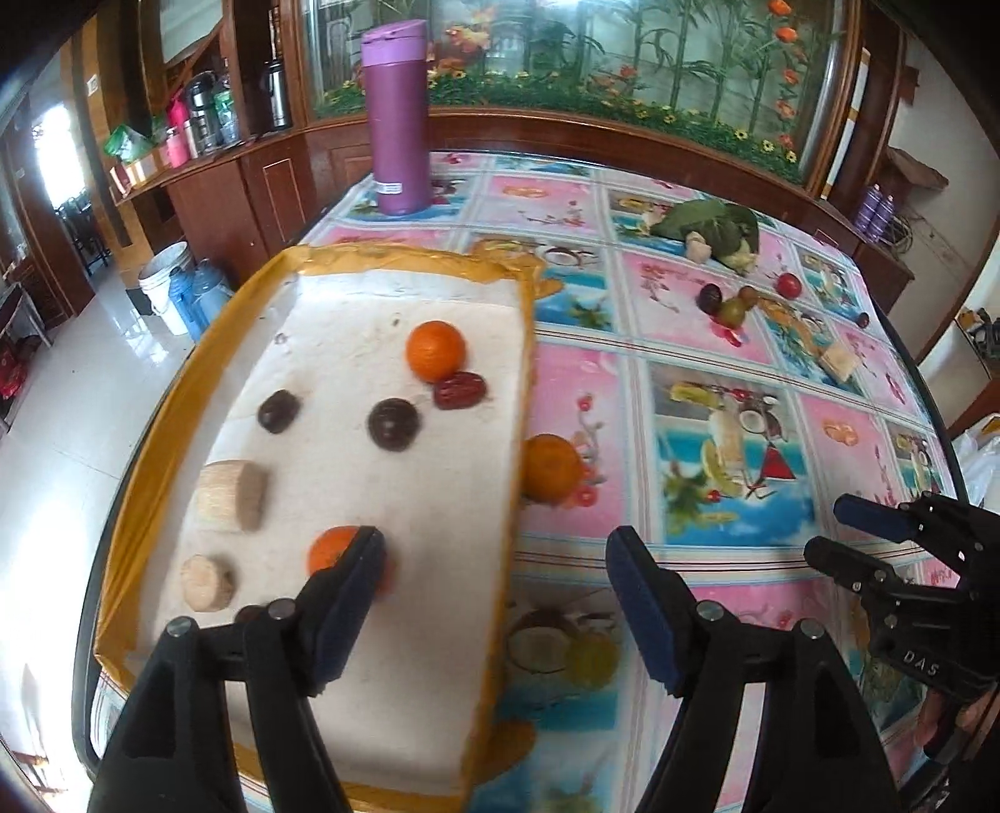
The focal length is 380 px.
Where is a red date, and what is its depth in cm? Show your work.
Pixel: (460, 389)
Opposite edges: (433, 391), (488, 388)
Apparent span = sqrt((488 - 433)^2 + (391 - 388)^2) = 55 px
Actual span ≈ 3.0 cm
Distance from the camera = focal length * actual span / apparent span = 380 * 3.0 / 55 = 20.7 cm
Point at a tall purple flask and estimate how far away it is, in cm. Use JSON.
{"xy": [397, 119], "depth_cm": 27.0}
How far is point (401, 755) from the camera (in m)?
0.116
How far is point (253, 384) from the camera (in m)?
0.217
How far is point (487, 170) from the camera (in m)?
0.412
